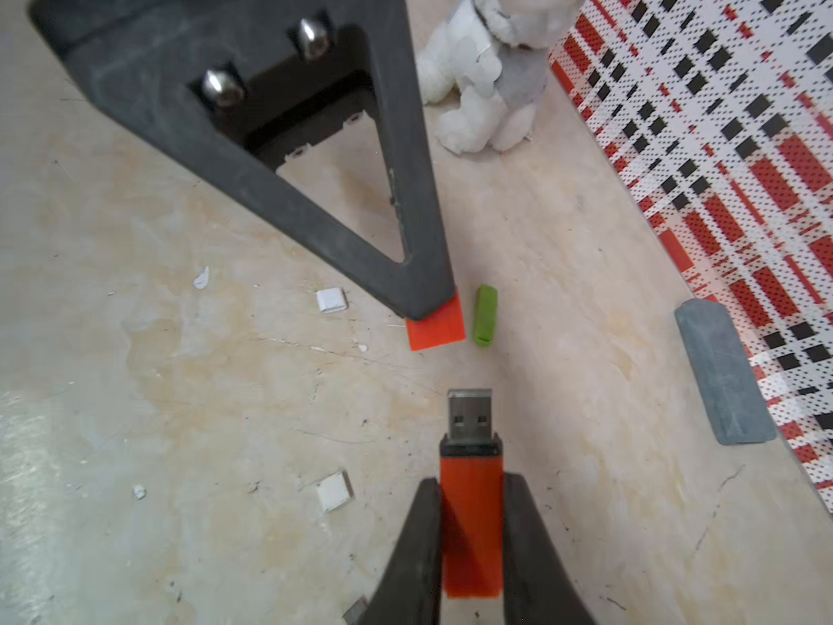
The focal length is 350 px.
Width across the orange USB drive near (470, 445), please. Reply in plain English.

In reality, the orange USB drive near (470, 445) is 0.6 inches wide.

